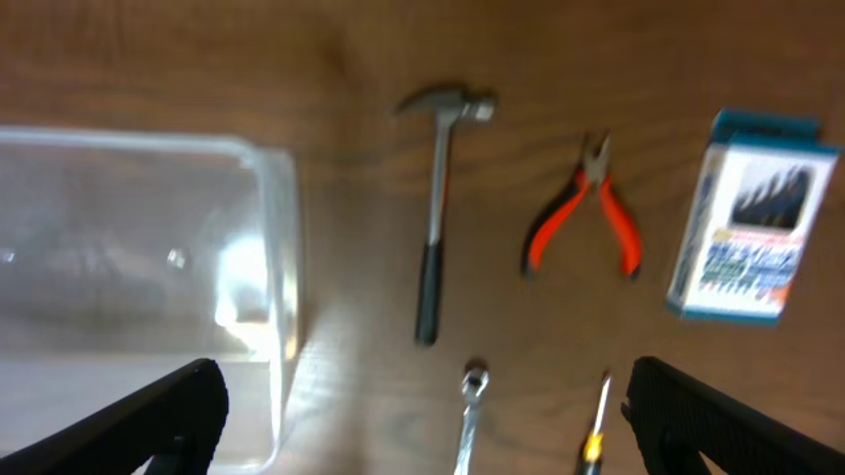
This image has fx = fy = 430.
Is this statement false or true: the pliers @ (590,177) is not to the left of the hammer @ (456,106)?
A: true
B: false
A
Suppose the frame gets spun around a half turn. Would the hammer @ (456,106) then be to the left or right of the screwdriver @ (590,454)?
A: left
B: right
B
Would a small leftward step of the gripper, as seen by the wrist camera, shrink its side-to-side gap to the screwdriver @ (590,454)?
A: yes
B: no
B
